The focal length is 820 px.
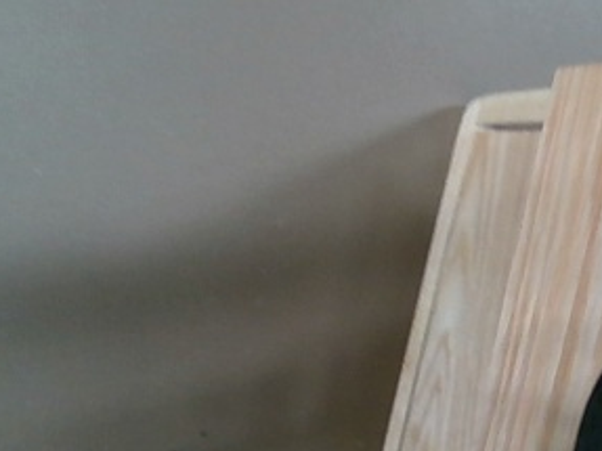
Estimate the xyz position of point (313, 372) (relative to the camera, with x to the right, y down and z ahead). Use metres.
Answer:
(0.006, 0.066, 0.366)

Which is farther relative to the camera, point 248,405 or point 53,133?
point 248,405

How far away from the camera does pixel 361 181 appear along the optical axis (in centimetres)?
36.4

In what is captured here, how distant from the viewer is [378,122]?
364mm

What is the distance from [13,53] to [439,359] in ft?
0.678

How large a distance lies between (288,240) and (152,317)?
2.54 inches

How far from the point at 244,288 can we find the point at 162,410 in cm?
6.0

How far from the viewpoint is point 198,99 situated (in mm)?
337

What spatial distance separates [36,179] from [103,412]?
0.313 feet

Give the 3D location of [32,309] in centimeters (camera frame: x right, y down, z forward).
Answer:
(-10.1, 3.2, 32.5)

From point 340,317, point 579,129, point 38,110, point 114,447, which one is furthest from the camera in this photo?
point 340,317

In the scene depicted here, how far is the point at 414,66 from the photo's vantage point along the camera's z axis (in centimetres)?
36.6

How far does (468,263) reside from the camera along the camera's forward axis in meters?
0.343

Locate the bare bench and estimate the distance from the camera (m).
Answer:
[120, 45], 0.326 m

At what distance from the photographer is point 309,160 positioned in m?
0.355

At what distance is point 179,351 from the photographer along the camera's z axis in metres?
0.345

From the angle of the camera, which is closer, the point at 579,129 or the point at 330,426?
the point at 579,129

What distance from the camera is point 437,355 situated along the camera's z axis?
13.88 inches
